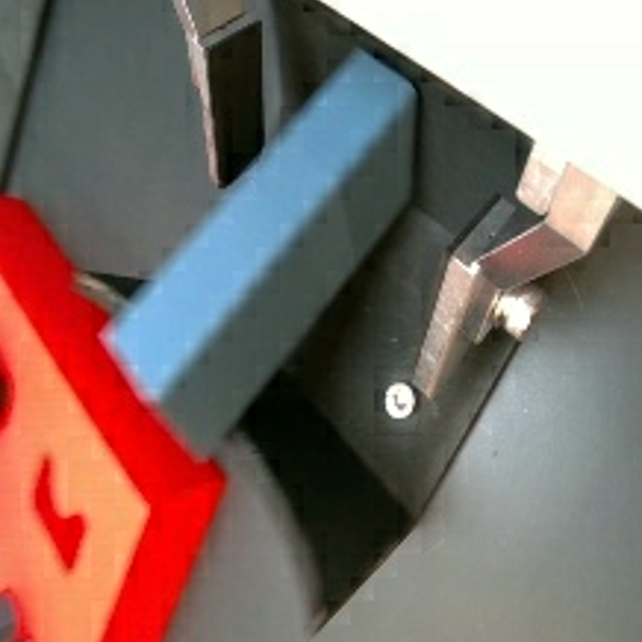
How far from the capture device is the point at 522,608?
15.6 cm

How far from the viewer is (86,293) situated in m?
0.161

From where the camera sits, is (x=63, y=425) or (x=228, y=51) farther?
(x=63, y=425)

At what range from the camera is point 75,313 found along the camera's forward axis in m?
0.250

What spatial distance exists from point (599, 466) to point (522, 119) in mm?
112

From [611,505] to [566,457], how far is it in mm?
15

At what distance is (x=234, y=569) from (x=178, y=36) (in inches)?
8.18

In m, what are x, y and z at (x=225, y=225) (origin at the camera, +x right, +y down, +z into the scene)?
(-0.027, -0.020, 0.127)

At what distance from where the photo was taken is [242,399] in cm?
14.0

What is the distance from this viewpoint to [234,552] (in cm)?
21.8

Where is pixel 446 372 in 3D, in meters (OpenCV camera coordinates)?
(0.035, 0.011, 0.130)

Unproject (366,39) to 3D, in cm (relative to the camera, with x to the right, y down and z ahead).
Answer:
(1.4, -6.7, 14.9)

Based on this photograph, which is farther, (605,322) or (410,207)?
(410,207)

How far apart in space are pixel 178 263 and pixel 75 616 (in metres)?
0.155

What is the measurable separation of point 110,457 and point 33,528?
0.070 metres

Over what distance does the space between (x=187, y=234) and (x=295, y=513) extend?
14.5cm

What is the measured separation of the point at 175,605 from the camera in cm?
23.5

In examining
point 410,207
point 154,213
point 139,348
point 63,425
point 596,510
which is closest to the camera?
point 139,348

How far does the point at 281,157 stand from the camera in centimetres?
13.4

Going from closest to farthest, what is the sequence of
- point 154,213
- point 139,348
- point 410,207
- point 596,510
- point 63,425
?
point 139,348
point 596,510
point 410,207
point 63,425
point 154,213

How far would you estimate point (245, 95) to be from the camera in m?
0.169

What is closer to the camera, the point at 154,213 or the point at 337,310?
the point at 337,310

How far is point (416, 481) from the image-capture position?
16.7 centimetres
